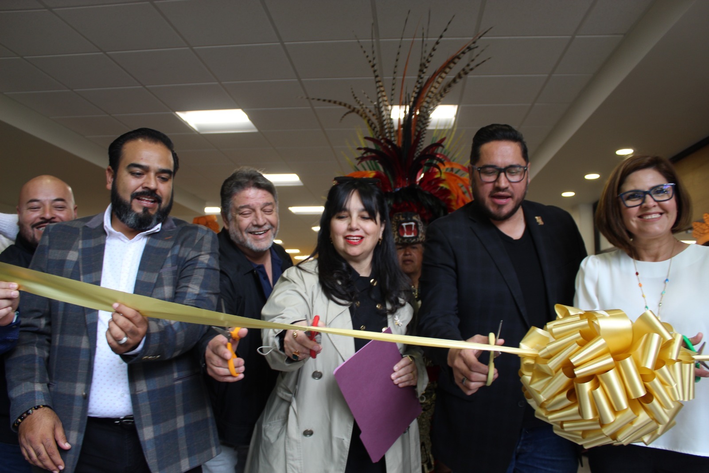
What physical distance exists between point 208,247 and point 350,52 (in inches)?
124

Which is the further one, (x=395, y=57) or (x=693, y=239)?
(x=693, y=239)

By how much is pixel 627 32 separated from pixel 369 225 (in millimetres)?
3522

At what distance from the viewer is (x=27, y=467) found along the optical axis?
170cm

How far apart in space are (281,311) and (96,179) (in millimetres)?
7205

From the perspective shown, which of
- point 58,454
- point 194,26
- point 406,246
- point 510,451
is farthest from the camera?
point 194,26

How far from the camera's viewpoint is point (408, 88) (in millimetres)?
4875

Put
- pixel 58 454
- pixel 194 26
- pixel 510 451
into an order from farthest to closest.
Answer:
1. pixel 194 26
2. pixel 510 451
3. pixel 58 454

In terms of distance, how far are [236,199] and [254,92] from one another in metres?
3.04

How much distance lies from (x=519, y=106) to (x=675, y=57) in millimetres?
1776

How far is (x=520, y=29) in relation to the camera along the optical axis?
3887mm

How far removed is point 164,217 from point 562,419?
1325 mm

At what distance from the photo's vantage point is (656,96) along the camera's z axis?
4344 mm

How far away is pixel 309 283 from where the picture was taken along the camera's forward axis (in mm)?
1663

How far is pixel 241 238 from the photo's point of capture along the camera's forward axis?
2.23m

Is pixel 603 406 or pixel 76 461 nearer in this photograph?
pixel 603 406

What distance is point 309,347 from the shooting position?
1284 mm

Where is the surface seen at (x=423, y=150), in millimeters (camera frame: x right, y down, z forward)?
(388, -483, 2648)

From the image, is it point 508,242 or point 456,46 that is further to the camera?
point 456,46

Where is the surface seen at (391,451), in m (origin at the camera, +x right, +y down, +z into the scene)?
(0.12, 0.71, 1.55)

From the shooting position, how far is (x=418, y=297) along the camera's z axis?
6.64ft

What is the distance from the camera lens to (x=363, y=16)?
12.1 ft

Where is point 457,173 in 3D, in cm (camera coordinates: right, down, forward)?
(65, -40, 296)
